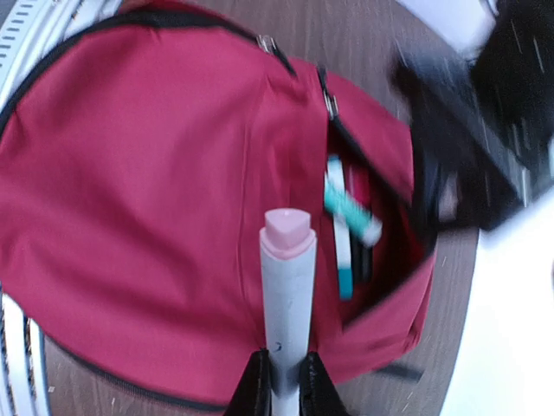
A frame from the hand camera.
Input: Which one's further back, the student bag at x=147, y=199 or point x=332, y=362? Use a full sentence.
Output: Between the student bag at x=147, y=199 and point x=332, y=362, the one lying at greater depth is point x=332, y=362.
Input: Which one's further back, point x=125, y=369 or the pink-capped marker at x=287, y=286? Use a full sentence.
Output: Between point x=125, y=369 and the pink-capped marker at x=287, y=286, the one lying at greater depth is point x=125, y=369.
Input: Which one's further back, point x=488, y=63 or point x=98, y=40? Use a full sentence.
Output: Between point x=488, y=63 and point x=98, y=40, the one lying at greater depth is point x=98, y=40.
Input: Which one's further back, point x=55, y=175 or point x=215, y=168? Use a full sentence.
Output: Between point x=55, y=175 and point x=215, y=168, the one lying at greater depth is point x=215, y=168.
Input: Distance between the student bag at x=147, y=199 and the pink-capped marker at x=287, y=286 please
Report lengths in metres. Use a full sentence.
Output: The pink-capped marker at x=287, y=286 lies at a distance from the student bag at x=147, y=199 of about 0.145 meters.
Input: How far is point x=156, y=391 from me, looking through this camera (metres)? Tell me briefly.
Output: The camera is separated from point x=156, y=391 by 0.152 meters.
